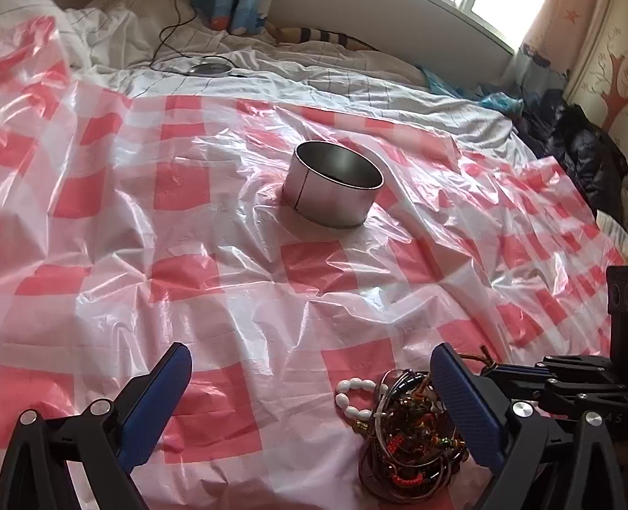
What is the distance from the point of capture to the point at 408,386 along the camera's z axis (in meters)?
0.170

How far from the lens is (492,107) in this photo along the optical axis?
94.9 cm

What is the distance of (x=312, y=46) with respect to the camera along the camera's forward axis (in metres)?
0.827

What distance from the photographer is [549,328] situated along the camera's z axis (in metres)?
0.273

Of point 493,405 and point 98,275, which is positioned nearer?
point 493,405

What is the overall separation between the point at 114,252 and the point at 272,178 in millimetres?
188

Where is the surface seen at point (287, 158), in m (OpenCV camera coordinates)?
(-0.034, -0.126, 0.371)

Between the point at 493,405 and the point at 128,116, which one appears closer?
the point at 493,405

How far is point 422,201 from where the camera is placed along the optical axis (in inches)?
15.00

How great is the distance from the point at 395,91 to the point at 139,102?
0.683 meters

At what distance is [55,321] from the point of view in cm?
13.0

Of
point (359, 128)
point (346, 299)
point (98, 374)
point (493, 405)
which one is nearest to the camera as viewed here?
point (493, 405)

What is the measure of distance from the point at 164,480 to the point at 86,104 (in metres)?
0.426

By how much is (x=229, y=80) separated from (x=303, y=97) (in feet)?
0.551

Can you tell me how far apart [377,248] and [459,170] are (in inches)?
14.43

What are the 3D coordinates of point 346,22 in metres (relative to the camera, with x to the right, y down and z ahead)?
(0.132, -0.917, 0.900)

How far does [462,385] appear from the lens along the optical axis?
8.2 centimetres

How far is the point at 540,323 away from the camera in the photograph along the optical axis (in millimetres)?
275

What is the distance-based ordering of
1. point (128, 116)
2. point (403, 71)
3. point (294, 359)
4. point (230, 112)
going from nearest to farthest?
point (294, 359) < point (128, 116) < point (230, 112) < point (403, 71)

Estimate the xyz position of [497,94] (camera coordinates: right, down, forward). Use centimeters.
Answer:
(80.8, -71.1, 98.3)

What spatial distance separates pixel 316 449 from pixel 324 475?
1.7 centimetres

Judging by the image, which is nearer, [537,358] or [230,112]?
[537,358]

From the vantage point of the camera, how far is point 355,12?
2.848 ft
